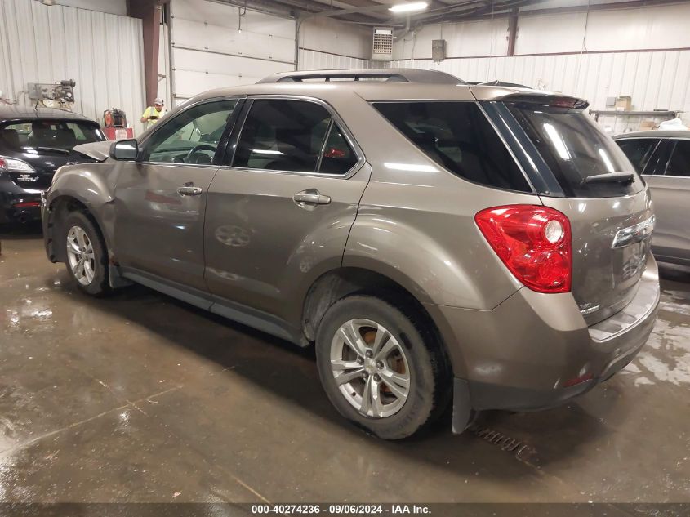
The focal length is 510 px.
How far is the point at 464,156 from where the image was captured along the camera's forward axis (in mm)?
2020

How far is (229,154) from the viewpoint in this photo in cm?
283

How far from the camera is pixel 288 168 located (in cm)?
255

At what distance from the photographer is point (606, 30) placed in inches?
407

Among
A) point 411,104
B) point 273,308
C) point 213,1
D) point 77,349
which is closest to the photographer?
point 411,104

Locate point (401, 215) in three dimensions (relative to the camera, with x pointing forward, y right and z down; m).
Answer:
(2.07, 0.23, -0.18)

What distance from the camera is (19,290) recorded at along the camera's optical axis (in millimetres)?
4223

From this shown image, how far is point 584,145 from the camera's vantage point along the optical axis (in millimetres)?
2223

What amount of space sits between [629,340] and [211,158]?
7.53 feet

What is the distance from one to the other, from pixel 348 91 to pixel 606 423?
6.87 feet

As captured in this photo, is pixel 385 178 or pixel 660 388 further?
pixel 660 388

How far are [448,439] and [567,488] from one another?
528 mm

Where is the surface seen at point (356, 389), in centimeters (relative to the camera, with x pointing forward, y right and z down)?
(241, 5, 62)

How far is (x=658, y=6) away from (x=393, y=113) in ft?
33.8

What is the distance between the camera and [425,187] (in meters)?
2.05

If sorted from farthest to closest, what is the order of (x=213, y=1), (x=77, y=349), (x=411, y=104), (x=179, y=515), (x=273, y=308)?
(x=213, y=1) > (x=77, y=349) > (x=273, y=308) > (x=411, y=104) > (x=179, y=515)

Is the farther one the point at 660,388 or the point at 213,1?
the point at 213,1

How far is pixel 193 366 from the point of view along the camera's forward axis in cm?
300

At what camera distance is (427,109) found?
7.07ft

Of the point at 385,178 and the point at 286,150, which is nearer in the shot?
the point at 385,178

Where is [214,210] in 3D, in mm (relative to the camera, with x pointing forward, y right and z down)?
(2805, -722, -266)

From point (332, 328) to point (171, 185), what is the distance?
143 centimetres

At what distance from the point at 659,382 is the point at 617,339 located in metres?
1.36
